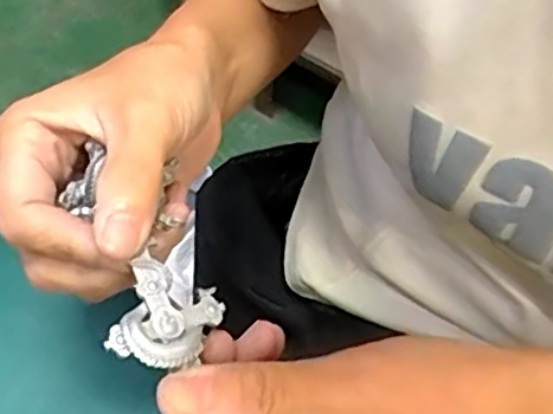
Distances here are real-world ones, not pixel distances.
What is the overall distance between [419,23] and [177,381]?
0.503 ft

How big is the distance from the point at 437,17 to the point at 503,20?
23 mm

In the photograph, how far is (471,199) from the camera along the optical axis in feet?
0.926

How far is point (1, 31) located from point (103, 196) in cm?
139.3

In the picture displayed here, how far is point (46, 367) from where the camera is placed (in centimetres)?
33.9

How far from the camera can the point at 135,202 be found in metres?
0.209

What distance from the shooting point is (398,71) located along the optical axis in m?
0.274

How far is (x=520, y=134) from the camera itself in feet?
0.843

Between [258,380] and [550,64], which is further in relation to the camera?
[550,64]

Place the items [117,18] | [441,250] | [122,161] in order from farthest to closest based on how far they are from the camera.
1. [117,18]
2. [441,250]
3. [122,161]

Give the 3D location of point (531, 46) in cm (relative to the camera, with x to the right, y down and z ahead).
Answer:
(8.6, -5.4, 24.1)

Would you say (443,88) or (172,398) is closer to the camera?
(172,398)

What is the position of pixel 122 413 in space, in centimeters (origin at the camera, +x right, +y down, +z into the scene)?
(-7.1, 9.5, 32.4)

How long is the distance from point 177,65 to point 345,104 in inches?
9.68

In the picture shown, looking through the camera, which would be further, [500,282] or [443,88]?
[500,282]

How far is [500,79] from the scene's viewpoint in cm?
25.0

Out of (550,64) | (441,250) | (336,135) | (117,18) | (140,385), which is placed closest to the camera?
(550,64)

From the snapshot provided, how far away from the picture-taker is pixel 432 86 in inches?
10.40

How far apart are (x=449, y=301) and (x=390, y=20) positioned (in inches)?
7.03

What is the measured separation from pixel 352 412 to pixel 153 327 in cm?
5.9

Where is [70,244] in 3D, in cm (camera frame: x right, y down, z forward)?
(-6.2, 1.1, 21.0)

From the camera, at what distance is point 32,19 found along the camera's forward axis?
135.3 cm

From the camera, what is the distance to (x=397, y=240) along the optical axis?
393mm
